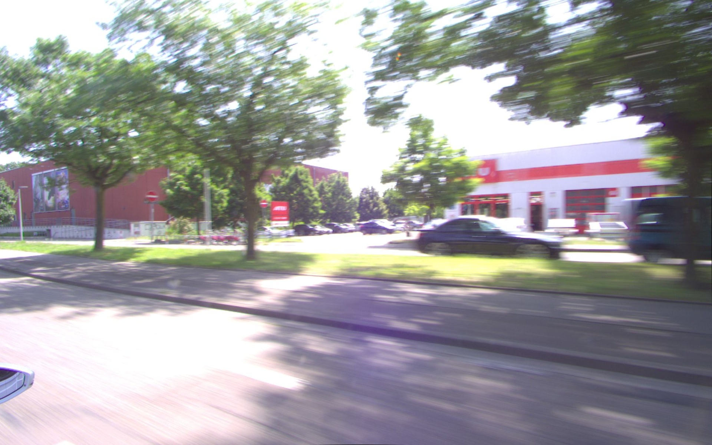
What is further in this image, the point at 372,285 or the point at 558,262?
the point at 558,262

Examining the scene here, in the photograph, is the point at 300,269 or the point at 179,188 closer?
the point at 300,269

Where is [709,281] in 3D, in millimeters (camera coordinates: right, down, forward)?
(6408, 906, 6607)

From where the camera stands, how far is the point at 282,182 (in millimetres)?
49513

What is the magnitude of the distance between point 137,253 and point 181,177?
1740cm

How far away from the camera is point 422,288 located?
7760mm

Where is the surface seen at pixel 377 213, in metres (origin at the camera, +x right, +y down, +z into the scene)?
(3.98, -2.96, 68.15)

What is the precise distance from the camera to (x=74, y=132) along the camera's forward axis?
50.2 ft

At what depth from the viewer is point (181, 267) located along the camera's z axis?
1253 cm

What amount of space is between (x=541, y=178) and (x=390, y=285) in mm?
27742

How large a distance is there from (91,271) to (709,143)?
55.5 ft

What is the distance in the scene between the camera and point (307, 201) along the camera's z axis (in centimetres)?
4980

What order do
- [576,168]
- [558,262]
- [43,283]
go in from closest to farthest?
[558,262] < [43,283] < [576,168]

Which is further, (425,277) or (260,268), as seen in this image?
(260,268)

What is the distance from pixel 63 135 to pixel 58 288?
8.46 metres

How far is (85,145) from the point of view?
19031mm

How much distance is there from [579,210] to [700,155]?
25.9 metres

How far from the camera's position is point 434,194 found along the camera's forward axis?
20.8m

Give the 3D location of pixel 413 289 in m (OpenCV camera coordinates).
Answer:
(1.21, 1.22, 7.71)

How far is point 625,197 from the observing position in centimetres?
2794

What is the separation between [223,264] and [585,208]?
28848 mm

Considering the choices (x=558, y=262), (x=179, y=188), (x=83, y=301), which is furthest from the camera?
(x=179, y=188)

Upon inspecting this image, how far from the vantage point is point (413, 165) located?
19.6 m
